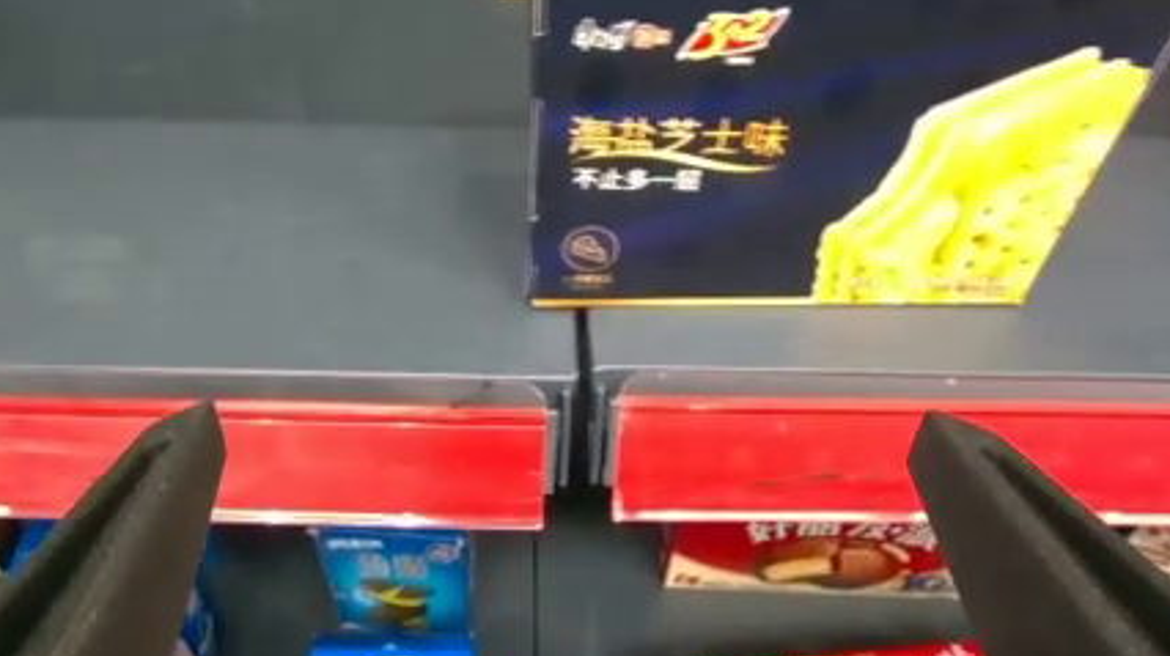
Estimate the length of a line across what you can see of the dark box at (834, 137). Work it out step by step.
True span ≈ 16.0 cm
Opposite edges: (534, 137), (1116, 137)
Span in pixels = 1116 - 534 = 582 px
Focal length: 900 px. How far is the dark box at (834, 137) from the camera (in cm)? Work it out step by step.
Distance = focal length × true span / span in pixels = 900 × 16.0 / 582 = 24.7 cm
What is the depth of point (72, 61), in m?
0.39
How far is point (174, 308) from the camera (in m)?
0.29
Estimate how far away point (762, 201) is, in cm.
26.0
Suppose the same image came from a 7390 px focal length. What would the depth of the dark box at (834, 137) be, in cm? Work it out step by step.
Distance = focal length × true span / span in pixels = 7390 × 16.0 / 582 = 203.2 cm
